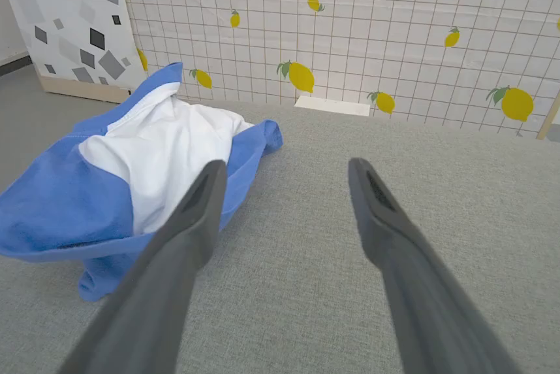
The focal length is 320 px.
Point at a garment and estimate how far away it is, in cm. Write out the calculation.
Position in the image: (89, 203)
Opposite edges: (24, 259), (239, 116)
Size in pixels = √((239 - 24)² + (259 - 116)²) = 258 px
Real size ≈ 19.8 cm
Depth = focal length × real size / size in pixels = 320 × 19.8 / 258 = 24.6 cm
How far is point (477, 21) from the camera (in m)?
0.776
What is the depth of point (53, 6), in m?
1.117
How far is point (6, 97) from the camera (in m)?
1.425
